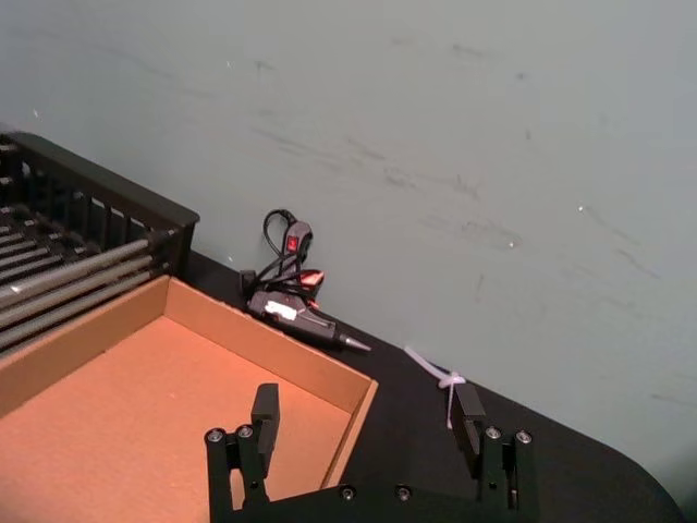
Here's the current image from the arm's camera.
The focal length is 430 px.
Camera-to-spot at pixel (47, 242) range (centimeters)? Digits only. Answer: 39.6
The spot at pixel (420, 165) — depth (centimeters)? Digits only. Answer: 38.6
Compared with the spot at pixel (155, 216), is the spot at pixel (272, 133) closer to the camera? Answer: No.
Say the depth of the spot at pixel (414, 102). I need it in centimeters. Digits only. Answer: 37.0
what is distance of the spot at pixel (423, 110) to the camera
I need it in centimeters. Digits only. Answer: 36.9
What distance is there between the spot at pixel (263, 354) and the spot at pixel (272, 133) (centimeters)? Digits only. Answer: 21.4
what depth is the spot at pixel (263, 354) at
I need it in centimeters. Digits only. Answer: 35.9
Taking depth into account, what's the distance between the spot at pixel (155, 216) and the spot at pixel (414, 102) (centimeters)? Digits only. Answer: 24.2
